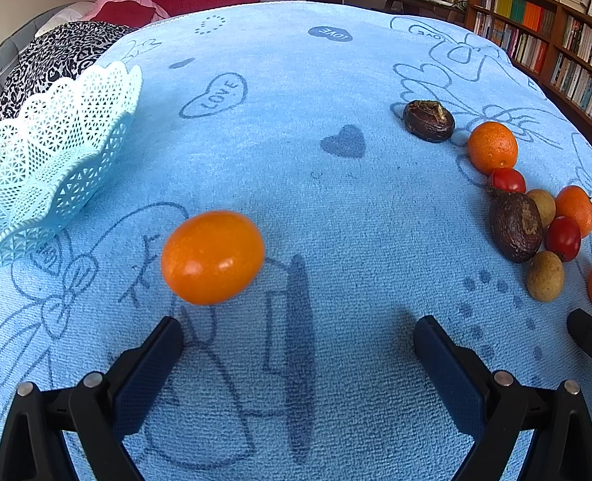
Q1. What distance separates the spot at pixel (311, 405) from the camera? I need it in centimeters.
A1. 9.1 centimeters

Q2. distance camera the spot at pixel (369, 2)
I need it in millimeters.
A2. 2937 millimeters

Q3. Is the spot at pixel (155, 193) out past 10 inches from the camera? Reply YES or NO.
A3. NO

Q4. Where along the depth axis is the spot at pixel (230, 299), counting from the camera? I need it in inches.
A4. 4.6 inches

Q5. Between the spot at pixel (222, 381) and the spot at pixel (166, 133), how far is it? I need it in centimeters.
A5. 18.2 centimeters

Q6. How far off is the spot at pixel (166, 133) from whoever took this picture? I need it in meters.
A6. 0.192 meters

